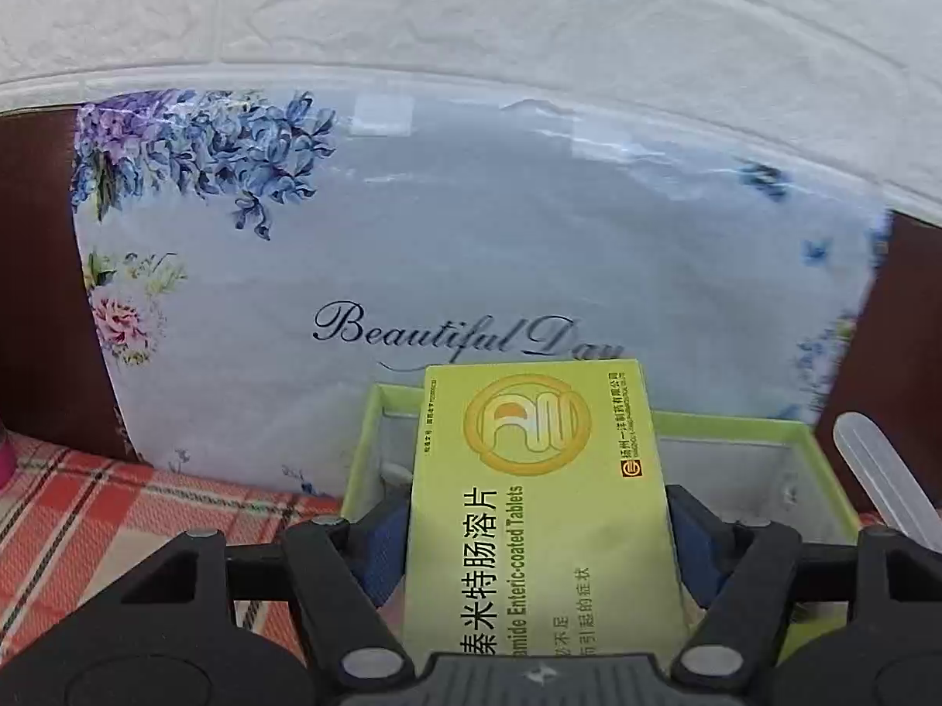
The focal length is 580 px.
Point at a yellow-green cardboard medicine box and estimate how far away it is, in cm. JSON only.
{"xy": [541, 498], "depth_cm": 13.3}
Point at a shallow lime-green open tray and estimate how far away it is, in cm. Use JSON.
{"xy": [751, 430], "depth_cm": 35.5}
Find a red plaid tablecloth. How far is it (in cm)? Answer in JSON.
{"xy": [69, 529], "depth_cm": 27.3}
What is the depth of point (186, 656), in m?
0.054
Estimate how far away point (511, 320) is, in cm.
30.9
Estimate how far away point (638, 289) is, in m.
0.306
